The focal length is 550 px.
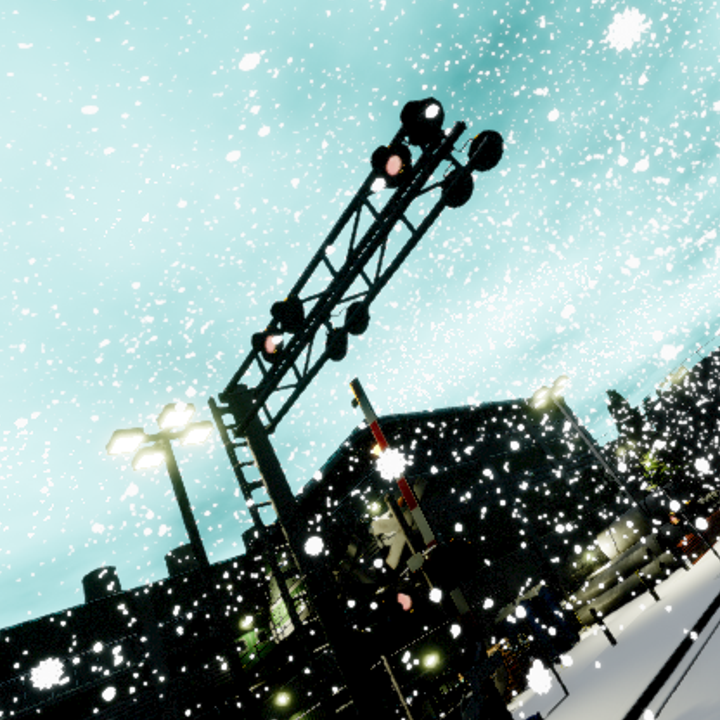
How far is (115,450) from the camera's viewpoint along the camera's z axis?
14.0m

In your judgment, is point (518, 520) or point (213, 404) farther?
point (518, 520)

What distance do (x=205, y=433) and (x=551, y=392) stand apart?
19.4m

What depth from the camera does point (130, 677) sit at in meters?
34.4

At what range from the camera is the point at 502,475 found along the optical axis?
124 feet

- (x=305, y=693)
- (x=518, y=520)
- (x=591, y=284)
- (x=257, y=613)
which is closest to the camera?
(x=591, y=284)

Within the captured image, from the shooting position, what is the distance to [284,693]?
1011 inches

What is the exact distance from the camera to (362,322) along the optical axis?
11.0 meters

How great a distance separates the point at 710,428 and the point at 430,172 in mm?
61884

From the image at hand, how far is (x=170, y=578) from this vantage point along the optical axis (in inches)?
1531

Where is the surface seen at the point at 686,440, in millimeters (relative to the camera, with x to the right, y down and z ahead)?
(36719, 8880, 60733)

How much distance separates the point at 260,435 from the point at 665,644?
10.9m

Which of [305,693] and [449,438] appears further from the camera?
[449,438]

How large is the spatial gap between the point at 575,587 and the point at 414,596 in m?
28.1

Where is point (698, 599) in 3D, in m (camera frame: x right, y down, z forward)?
(9.81, 6.85, 16.13)

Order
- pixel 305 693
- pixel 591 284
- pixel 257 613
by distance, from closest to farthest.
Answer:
pixel 591 284 < pixel 305 693 < pixel 257 613

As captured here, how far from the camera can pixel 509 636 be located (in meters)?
27.8

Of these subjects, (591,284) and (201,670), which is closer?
(591,284)

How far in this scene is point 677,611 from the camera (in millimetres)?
16553

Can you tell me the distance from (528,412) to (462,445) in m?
10.6

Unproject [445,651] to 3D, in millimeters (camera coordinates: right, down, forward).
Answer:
(3974, 12921, 26370)

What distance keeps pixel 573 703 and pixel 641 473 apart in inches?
2375

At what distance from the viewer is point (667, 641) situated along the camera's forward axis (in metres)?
13.8
